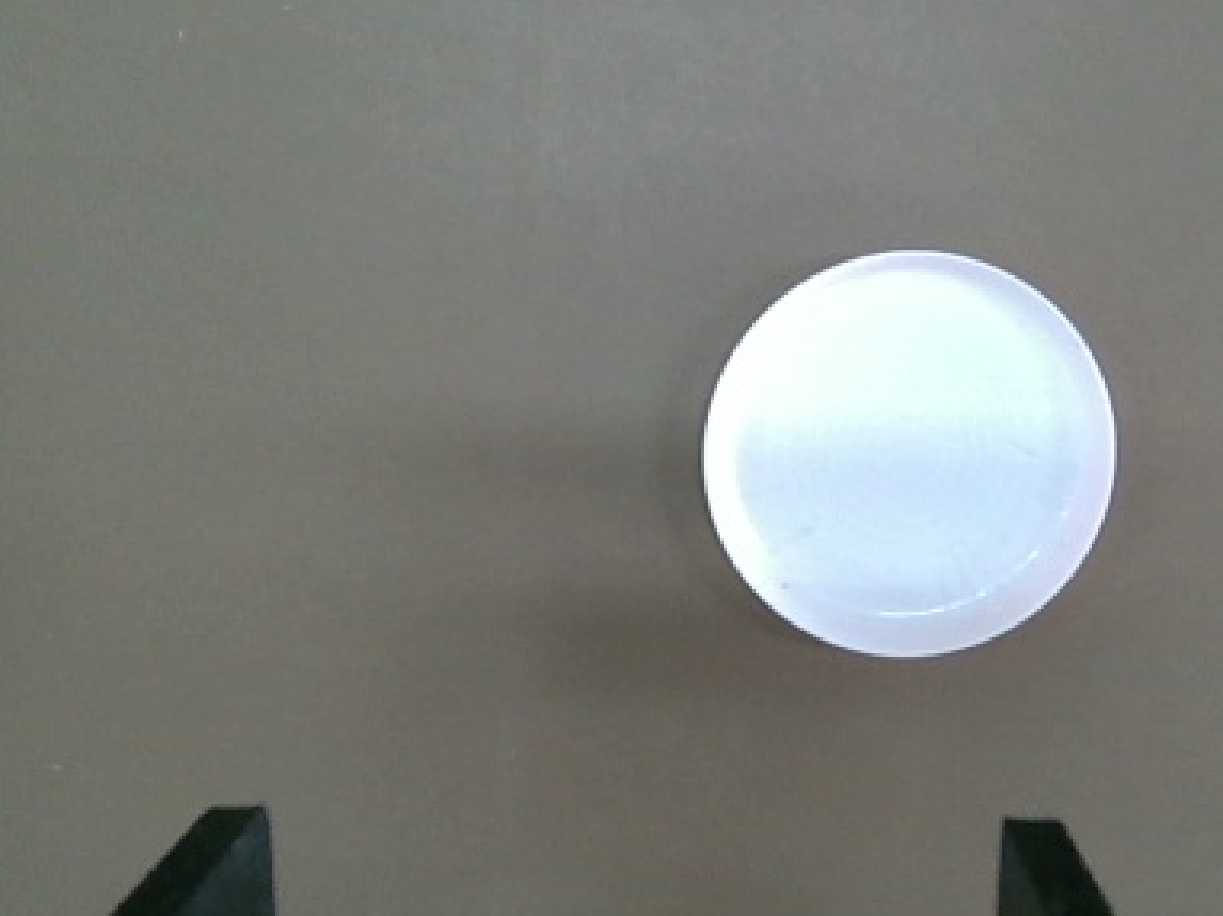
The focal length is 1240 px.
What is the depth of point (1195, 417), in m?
0.57
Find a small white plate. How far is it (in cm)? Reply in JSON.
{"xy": [907, 421], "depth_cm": 56.8}
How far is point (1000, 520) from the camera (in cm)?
57.3
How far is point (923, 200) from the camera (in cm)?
55.8
